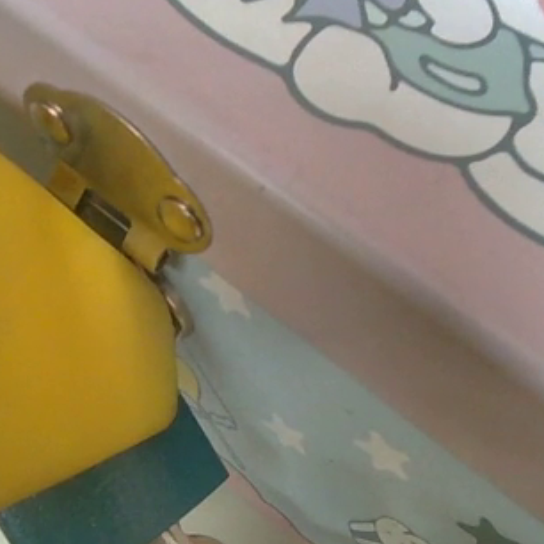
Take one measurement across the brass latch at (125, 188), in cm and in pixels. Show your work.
True span ≈ 2.3 cm
Edges: (24, 100), (197, 251)
Apparent span = sqrt((197 - 24)^2 + (251 - 100)^2) = 230 px
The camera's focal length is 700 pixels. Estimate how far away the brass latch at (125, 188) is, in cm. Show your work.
Distance = focal length * true span / apparent span = 700 * 2.3 / 230 = 7.0 cm
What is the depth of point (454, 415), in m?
0.06
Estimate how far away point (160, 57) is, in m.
0.06
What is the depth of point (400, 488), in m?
0.08
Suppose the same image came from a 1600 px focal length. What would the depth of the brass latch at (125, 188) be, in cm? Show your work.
Distance = focal length * true span / apparent span = 1600 * 2.3 / 230 = 16.0 cm
